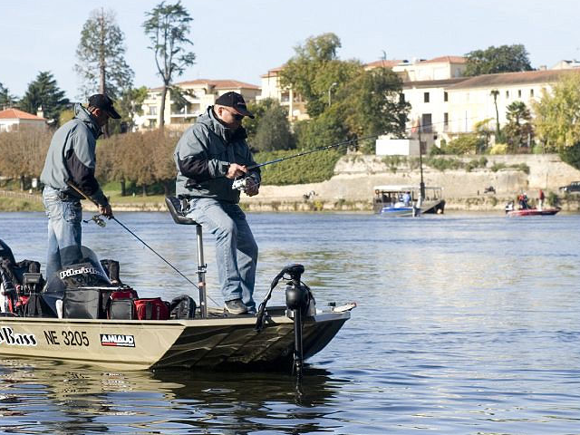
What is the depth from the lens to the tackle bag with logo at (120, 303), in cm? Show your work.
Opposite edges: (122, 288), (122, 319)
Real size across the line of sight ≈ 30.6 cm
Size in pixels = 319 - 288 = 31 px
Focal length ≈ 1270 px
Depth = focal length · real size / size in pixels = 1270 · 30.6 / 31 = 1253.6 cm
